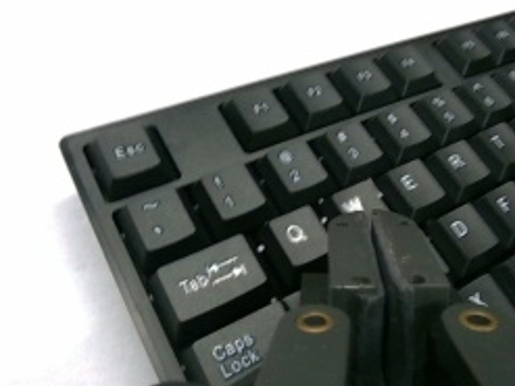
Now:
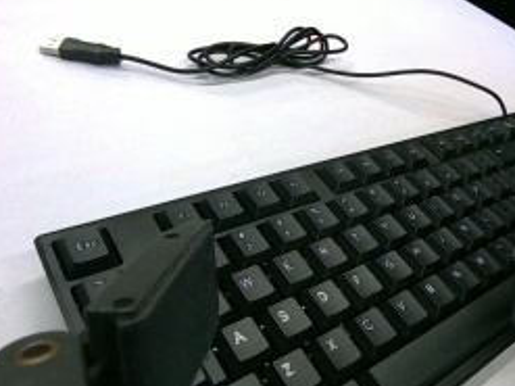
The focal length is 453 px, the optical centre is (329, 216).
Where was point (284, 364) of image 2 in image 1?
hidden
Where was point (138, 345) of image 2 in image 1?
on the gripper
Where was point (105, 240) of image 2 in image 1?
[154, 144]
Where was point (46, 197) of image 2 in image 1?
[77, 81]
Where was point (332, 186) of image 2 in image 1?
[459, 67]
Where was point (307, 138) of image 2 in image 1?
[410, 1]
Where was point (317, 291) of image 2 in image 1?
[452, 220]
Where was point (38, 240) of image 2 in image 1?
[64, 144]
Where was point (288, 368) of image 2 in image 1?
hidden
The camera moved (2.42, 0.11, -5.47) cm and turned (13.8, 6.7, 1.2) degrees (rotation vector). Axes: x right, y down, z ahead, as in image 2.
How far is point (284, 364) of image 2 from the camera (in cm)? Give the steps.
In image 1: hidden, so can't triangulate
Depth: about 15.3 cm
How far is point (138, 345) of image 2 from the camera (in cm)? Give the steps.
In image 1: it moves with the camera, so can't triangulate
Depth: about 6.3 cm
